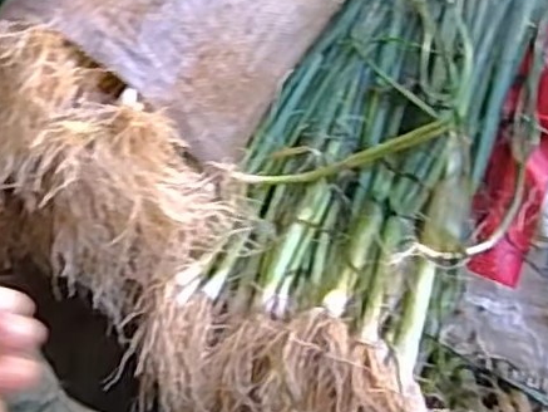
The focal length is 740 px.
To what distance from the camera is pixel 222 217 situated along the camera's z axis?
2.124 ft

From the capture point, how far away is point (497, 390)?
599 millimetres

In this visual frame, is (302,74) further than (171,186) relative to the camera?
Yes

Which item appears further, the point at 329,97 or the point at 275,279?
the point at 329,97

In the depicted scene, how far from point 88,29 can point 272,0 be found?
175mm

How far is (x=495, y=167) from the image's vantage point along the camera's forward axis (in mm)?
669

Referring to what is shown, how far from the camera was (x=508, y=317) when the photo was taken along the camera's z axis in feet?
2.002

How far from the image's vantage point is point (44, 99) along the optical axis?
55.9cm

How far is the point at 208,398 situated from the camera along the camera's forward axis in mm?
609

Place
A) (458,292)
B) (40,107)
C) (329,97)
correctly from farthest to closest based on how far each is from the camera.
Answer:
(329,97) → (458,292) → (40,107)

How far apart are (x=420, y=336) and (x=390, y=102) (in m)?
0.228

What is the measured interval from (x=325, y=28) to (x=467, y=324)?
13.21 inches

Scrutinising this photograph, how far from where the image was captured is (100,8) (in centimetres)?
60.3

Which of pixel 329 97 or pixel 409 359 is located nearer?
pixel 409 359

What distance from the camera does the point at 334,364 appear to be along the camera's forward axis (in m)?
0.559

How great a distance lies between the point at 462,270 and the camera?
62.2 centimetres

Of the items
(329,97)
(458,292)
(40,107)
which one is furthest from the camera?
(329,97)

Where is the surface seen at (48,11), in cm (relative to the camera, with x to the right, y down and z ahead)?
(-18.1, -15.6, 58.9)

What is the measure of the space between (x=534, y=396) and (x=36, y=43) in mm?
470

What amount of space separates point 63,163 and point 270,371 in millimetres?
220

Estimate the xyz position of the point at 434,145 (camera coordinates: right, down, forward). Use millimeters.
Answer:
(142, -54, 646)

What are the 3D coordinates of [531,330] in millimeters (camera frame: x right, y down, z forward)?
(207, 100, 600)

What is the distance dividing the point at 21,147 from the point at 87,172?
0.170ft
